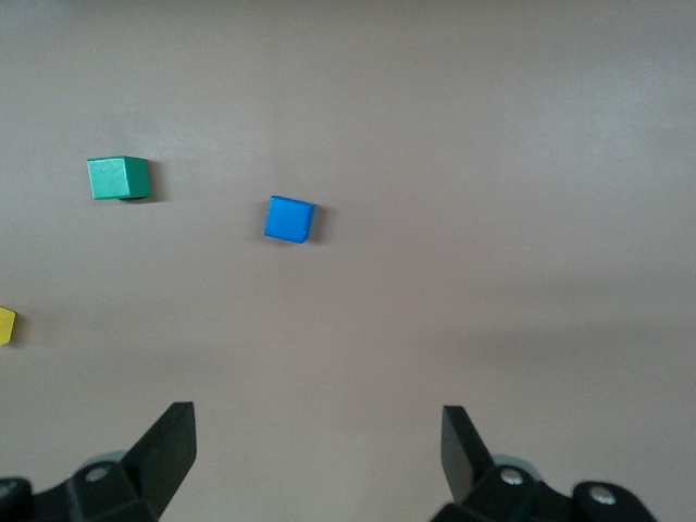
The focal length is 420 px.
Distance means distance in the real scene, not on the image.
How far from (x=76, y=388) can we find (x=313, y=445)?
35.7cm

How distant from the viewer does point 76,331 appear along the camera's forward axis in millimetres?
597

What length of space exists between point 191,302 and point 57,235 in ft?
0.69

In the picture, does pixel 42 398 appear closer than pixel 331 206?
No

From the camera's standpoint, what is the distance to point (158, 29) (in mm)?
529

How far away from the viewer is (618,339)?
1.836ft

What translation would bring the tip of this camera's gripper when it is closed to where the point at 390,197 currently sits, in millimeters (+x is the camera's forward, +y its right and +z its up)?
(383, 63, 144)

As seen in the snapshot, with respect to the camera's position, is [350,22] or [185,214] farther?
[185,214]

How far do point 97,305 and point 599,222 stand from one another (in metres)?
0.69

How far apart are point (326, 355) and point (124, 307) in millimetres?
293

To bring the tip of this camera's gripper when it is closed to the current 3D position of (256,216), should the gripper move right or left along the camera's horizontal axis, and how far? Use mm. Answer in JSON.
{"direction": "left", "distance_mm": 115}

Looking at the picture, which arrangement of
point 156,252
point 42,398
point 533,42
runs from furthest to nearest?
point 42,398, point 156,252, point 533,42

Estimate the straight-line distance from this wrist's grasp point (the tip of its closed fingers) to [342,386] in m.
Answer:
0.44

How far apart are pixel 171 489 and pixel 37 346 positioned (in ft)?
2.04

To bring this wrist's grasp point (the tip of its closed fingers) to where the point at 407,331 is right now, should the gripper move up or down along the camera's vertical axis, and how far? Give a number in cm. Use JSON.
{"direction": "down", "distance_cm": 3.3}

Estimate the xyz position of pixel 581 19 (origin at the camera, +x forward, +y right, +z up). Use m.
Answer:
(0.503, 0.278, 0.294)

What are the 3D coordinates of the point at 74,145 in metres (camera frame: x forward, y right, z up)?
(0.557, -0.369, 0.157)

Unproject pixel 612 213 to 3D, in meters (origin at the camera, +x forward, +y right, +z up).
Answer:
(0.535, 0.336, 0.063)

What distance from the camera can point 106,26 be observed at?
1.746ft

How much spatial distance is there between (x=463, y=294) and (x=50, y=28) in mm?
636

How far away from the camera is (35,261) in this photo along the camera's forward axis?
1.919 ft

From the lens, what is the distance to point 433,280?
560mm

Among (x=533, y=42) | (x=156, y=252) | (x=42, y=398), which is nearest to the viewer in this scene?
(x=533, y=42)

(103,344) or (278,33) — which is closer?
(278,33)

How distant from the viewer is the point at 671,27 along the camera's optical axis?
0.50 metres

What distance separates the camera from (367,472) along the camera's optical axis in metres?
0.61

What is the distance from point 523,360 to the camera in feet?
1.87
